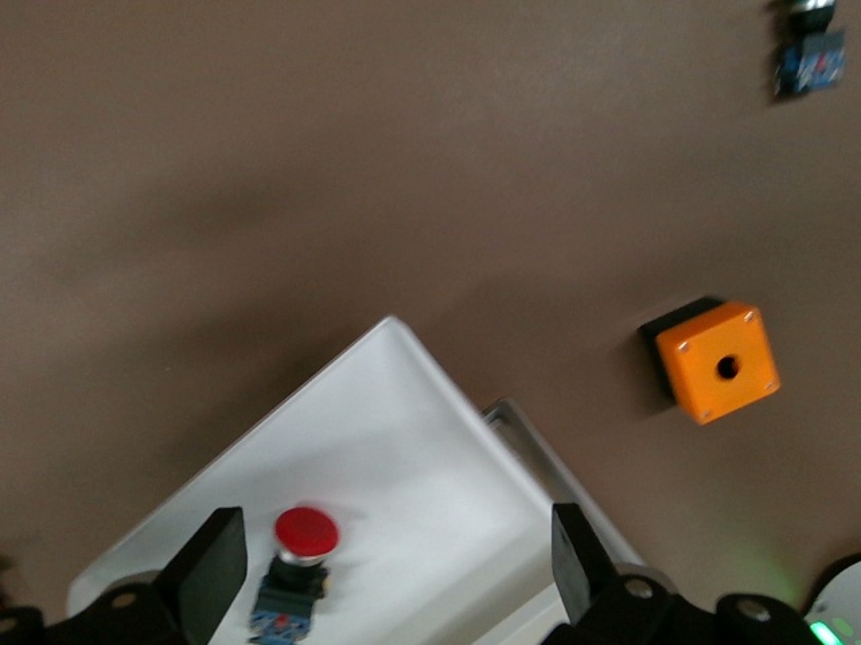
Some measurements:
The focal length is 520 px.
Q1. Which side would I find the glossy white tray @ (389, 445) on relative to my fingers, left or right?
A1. Confirmed: left.

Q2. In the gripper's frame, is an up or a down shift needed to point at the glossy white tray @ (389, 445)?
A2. The gripper should go down.

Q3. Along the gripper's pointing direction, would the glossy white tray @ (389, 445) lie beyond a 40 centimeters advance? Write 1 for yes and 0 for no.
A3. 0

